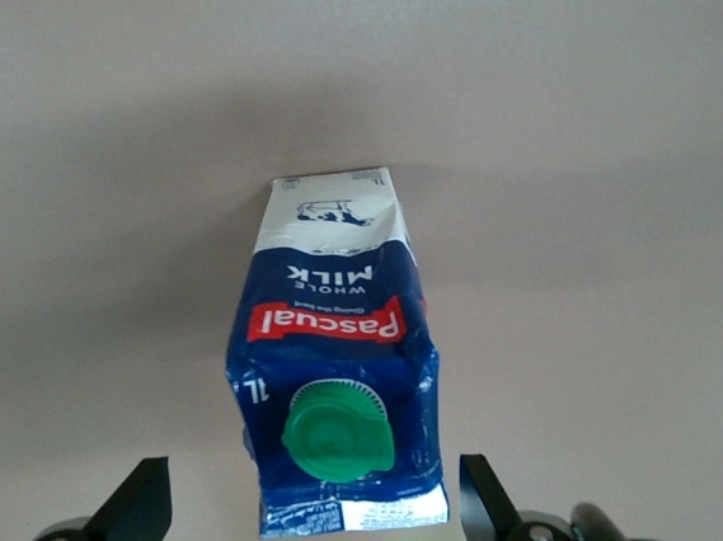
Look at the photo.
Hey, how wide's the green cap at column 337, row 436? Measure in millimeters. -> I'd put it at 32 mm.
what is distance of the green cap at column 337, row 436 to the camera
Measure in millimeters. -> 149 mm or so.
